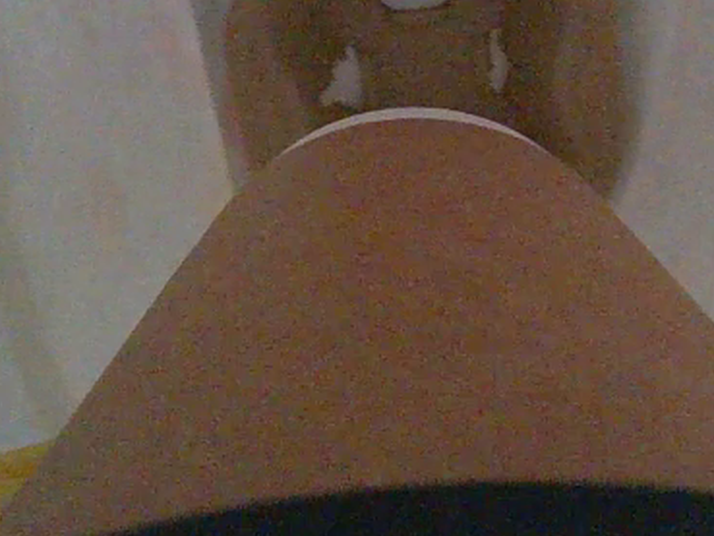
<question>nearer the camera? the spot at pixel x=186, y=159 or the takeout coffee at x=407, y=318</question>
<answer>The takeout coffee at x=407, y=318, by the look of it.</answer>
<question>How much extra distance from the camera does the spot at pixel x=124, y=95 have compared with the spot at pixel x=606, y=418?</question>
<answer>By about 8.1in.</answer>
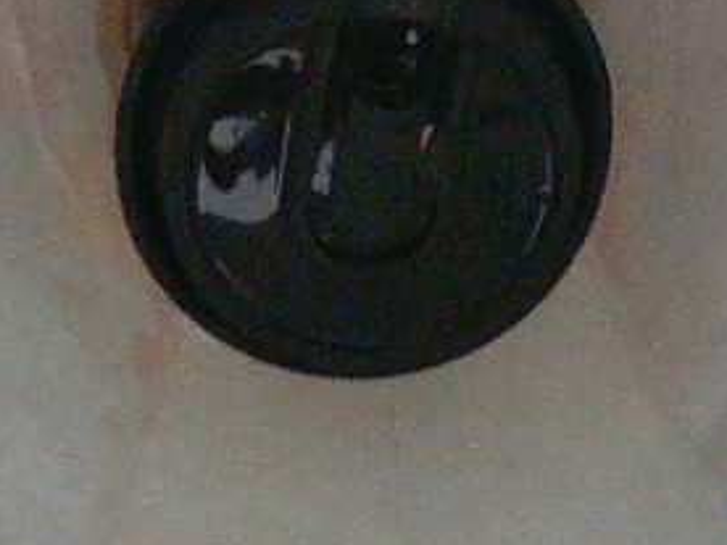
<question>nearer the camera? the spot at pixel x=159, y=472 or the spot at pixel x=420, y=48</question>
<answer>The spot at pixel x=420, y=48, by the look of it.</answer>
<question>How much extra distance from the camera does the spot at pixel x=612, y=459 have compared with the spot at pixel x=262, y=106?</question>
<answer>By about 4.4in.</answer>
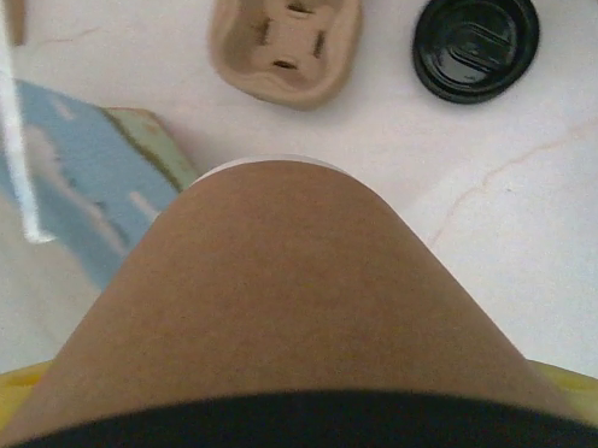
<question>nearer the camera? the loose black lid at x=475, y=39 or the spot at pixel x=171, y=304</question>
<answer>The spot at pixel x=171, y=304, by the look of it.</answer>
<question>How much extra distance from the camera does the spot at pixel x=42, y=24 have compared with the spot at pixel x=299, y=414?</question>
<answer>By about 16.5in.</answer>
